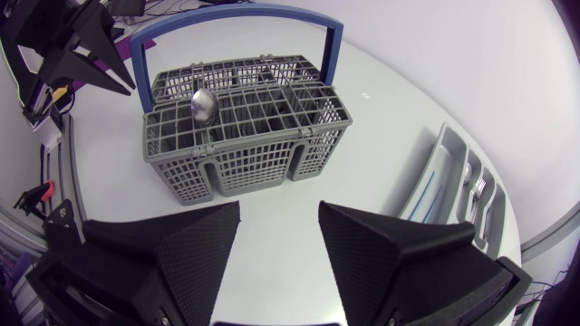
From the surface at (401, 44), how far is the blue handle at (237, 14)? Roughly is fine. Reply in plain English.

Roughly 25 inches.

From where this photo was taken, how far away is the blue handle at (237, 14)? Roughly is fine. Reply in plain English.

6 inches.

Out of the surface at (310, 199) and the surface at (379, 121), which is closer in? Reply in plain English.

Closer: the surface at (310, 199)

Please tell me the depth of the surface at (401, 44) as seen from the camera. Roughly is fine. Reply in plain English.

I'd estimate 21 inches.

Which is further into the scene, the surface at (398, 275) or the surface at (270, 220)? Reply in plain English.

The surface at (270, 220) is the more distant one.

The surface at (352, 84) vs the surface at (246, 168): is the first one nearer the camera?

no

